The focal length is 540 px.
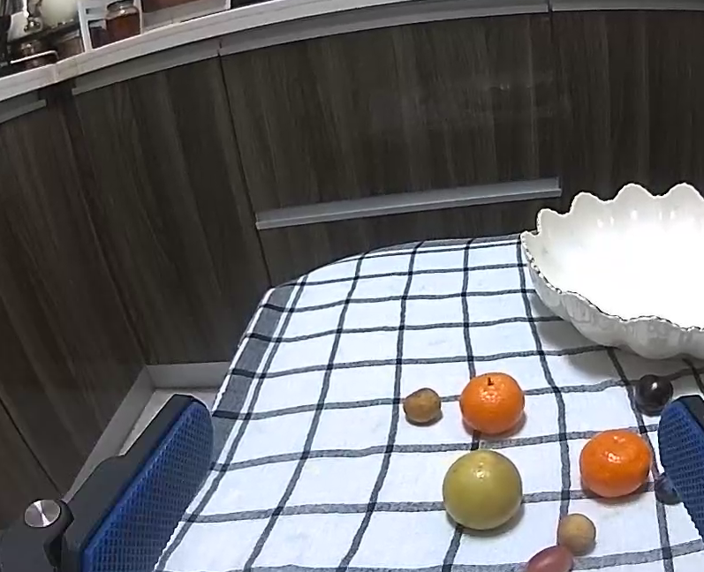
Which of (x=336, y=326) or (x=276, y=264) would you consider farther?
(x=276, y=264)

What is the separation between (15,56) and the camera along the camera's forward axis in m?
1.26

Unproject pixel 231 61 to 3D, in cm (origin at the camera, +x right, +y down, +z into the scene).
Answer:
(-22.6, -39.6, 90.1)

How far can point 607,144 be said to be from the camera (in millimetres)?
891

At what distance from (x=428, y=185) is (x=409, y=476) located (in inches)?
27.85

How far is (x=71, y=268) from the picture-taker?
39.96 inches

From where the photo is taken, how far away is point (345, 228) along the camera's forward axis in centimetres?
103.4

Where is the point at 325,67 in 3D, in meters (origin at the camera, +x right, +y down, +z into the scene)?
(-0.054, -0.377, 0.891)

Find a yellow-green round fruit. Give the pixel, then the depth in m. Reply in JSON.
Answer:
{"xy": [481, 488], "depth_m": 0.284}

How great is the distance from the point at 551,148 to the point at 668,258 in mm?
462

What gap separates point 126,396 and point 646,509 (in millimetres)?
1148

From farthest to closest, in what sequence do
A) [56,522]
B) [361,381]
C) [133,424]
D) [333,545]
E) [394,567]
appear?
[133,424] → [361,381] → [333,545] → [394,567] → [56,522]

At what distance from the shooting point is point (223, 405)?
442 millimetres

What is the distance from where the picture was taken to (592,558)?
0.26 meters

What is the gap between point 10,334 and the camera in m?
0.82

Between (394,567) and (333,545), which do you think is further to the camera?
(333,545)

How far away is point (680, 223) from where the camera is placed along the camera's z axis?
0.51m

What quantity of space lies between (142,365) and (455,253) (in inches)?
36.64
